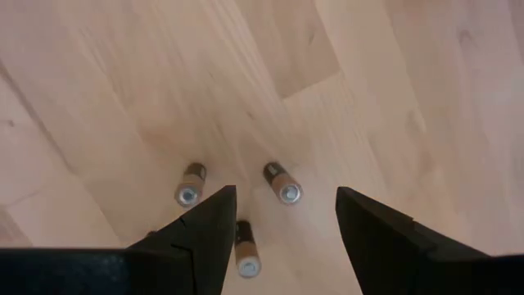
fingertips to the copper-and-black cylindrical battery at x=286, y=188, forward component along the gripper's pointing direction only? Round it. Looks like 3 centimetres.
